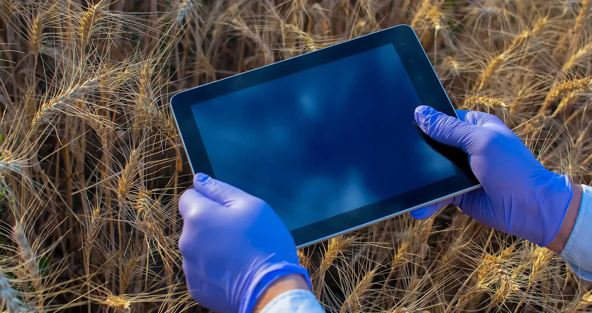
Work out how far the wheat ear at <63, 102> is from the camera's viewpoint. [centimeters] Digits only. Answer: 43.4
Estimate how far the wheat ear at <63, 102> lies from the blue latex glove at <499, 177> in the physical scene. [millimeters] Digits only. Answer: 447
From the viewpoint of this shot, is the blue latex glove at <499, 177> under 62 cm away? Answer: Yep
